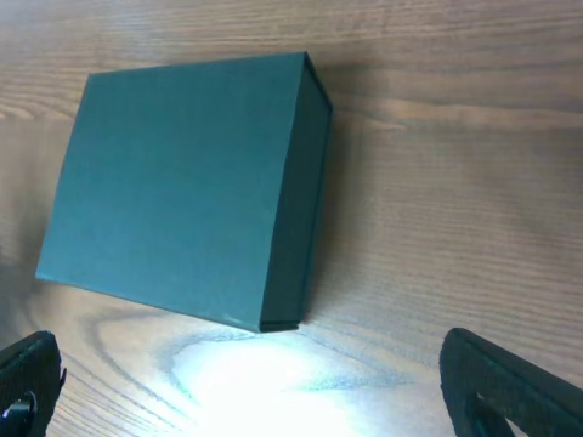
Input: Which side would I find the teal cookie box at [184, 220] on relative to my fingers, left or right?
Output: Hmm, left.
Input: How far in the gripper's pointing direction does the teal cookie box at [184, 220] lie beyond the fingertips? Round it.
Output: About 7 in along the axis.
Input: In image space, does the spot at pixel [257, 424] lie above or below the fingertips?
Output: The spot at pixel [257, 424] appears below the fingertips in the picture.
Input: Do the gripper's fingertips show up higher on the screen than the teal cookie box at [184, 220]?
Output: No.
